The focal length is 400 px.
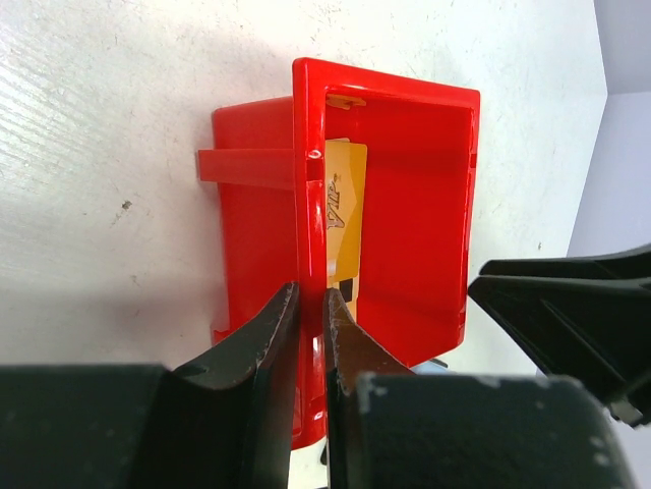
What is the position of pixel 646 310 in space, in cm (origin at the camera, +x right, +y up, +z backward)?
(14.4, -2.7, -17.7)

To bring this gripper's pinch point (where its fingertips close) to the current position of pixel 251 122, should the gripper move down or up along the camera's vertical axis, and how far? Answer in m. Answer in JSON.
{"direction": "up", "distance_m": 0.068}

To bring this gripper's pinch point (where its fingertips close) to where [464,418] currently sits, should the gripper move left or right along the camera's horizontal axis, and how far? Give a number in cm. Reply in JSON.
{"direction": "right", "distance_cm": 1.6}

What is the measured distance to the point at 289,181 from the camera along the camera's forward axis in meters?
0.14

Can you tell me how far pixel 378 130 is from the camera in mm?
233

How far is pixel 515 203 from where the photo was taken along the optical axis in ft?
1.61

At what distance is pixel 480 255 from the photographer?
439mm

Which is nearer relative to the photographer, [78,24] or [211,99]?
[78,24]

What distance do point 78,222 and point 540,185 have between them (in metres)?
0.57

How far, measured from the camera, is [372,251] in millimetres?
258

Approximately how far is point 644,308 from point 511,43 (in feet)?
1.09

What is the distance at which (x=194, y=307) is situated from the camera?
195 mm

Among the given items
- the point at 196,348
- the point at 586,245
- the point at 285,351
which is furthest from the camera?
the point at 586,245

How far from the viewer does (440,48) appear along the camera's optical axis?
314 millimetres

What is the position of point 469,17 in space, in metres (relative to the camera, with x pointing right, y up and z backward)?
(0.124, 0.197, -0.337)

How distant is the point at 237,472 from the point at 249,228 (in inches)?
4.86

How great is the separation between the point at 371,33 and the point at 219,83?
0.12 m

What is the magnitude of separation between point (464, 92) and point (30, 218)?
191 millimetres

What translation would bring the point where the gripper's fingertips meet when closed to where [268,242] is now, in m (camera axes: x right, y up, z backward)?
(-0.018, 0.020, -0.020)

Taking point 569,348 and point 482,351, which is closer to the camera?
point 569,348

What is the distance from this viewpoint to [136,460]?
34 millimetres

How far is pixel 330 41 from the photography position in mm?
229

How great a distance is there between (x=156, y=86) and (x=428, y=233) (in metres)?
0.16

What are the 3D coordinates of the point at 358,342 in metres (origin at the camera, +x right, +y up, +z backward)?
(0.008, -0.021, -0.091)

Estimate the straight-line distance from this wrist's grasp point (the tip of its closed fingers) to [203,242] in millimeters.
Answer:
71

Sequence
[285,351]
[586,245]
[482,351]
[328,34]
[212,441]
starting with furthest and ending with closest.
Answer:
[586,245]
[482,351]
[328,34]
[285,351]
[212,441]

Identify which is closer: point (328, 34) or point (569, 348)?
point (569, 348)
